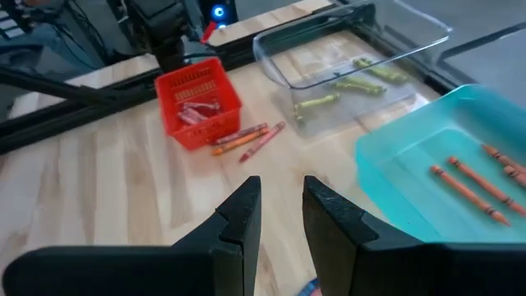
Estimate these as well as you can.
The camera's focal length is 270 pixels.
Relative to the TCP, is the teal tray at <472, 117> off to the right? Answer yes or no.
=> Yes.
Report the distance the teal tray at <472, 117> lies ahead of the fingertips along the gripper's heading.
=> Looks like 24.2 cm.
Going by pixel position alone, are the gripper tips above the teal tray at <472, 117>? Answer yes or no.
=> No.
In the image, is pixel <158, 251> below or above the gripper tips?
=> Pixel <158, 251> appears below the gripper tips in the image.
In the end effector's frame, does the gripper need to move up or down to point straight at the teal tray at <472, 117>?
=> You'd move down.
